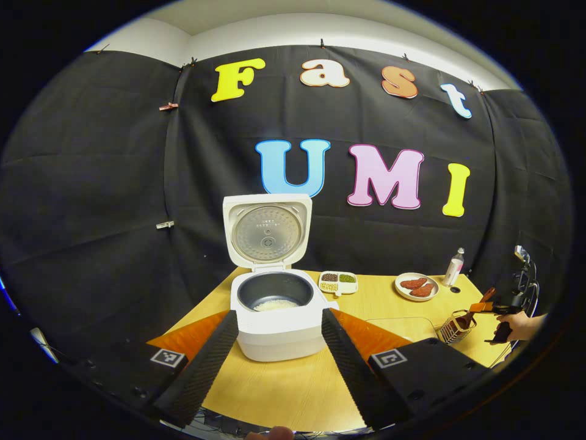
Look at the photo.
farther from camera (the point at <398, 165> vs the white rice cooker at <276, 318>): point at <398, 165>
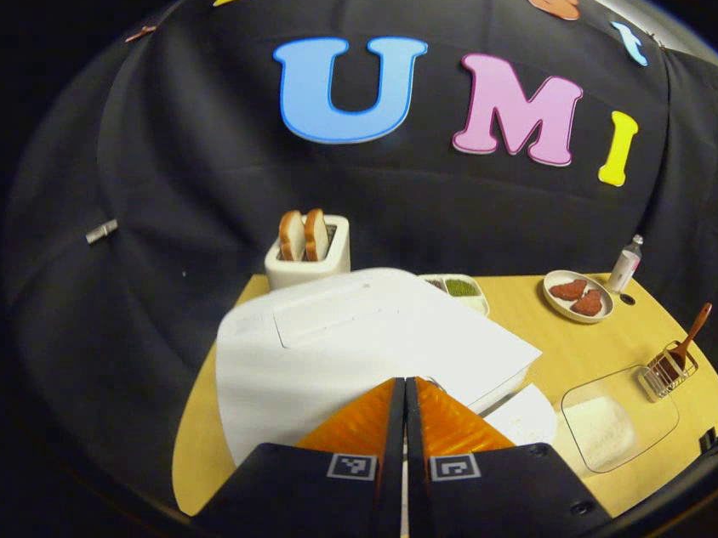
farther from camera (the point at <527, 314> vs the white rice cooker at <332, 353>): point at <527, 314>
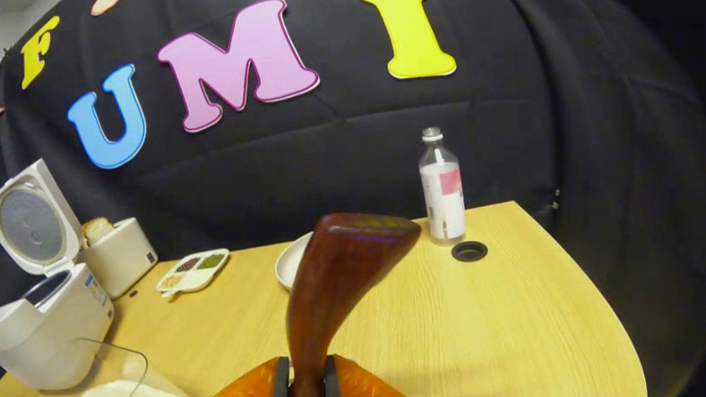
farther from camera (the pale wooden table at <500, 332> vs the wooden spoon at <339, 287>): pale wooden table
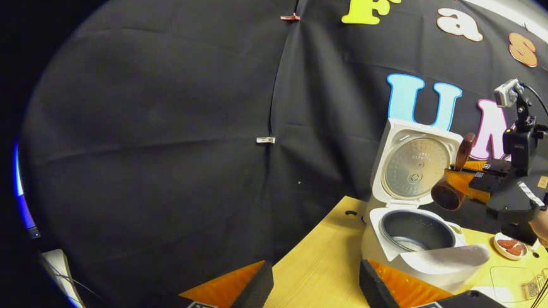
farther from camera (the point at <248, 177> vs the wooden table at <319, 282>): point at <248, 177>
